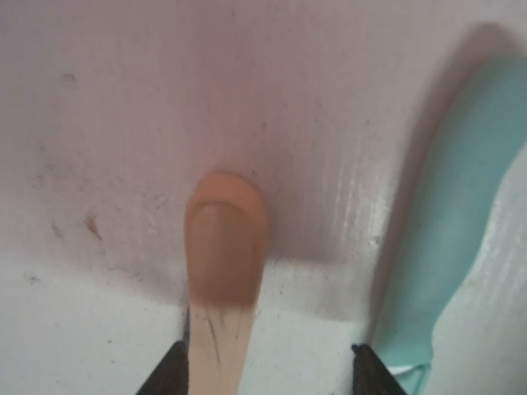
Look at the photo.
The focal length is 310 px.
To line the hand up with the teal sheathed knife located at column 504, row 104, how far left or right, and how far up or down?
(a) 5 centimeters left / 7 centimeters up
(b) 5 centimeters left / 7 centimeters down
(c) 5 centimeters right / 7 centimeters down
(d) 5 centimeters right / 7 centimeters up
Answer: d
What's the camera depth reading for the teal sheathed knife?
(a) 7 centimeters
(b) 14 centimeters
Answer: a
